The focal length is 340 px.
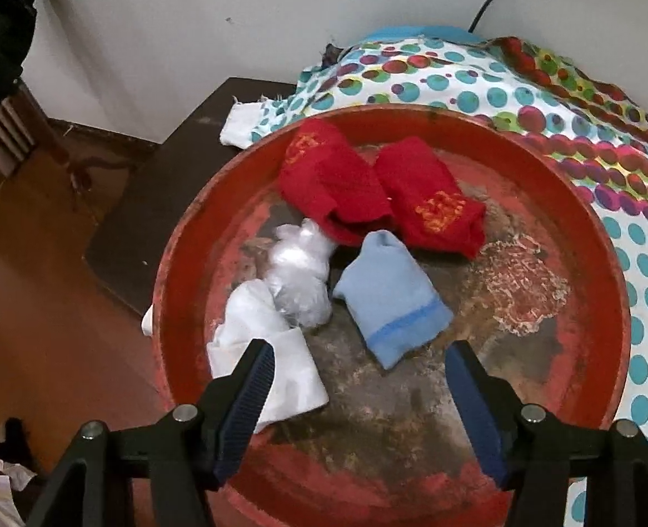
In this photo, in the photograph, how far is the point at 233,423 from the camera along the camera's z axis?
0.079 m

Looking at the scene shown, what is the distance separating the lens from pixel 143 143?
1158 millimetres

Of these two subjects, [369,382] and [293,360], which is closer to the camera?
[293,360]

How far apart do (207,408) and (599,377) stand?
0.742ft

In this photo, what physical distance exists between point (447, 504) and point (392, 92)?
358 mm

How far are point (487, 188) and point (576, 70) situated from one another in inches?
10.87

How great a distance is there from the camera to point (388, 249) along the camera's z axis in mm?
197

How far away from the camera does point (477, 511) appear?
0.150 m

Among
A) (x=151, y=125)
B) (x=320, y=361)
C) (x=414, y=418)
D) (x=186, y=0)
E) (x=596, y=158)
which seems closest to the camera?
(x=414, y=418)

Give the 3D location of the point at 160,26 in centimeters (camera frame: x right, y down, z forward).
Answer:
(-40.5, -54.6, 59.7)

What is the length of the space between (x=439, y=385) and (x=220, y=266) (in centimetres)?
18.1

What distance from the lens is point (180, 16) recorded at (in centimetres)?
55.0

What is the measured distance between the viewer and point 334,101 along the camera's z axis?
31.8cm

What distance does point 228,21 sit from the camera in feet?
1.722

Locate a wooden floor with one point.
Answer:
(20, 291)

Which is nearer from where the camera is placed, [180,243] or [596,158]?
[180,243]

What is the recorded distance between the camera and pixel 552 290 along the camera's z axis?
0.696 ft

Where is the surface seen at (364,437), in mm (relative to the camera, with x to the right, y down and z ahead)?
(23, 107, 190)
